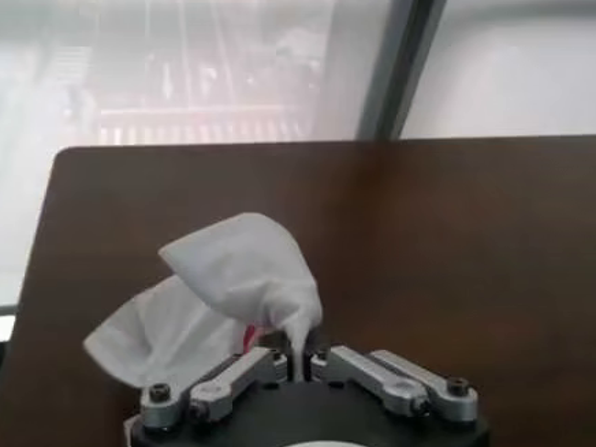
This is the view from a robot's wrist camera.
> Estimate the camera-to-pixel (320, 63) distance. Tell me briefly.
About 77.8 centimetres.
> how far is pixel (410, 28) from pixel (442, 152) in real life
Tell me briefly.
The distance is about 25.7 centimetres.
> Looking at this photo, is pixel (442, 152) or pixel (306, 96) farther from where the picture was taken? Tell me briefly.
Pixel (306, 96), it's more distant.
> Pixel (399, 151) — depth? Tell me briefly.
Pixel (399, 151) sits about 65.0 centimetres away.
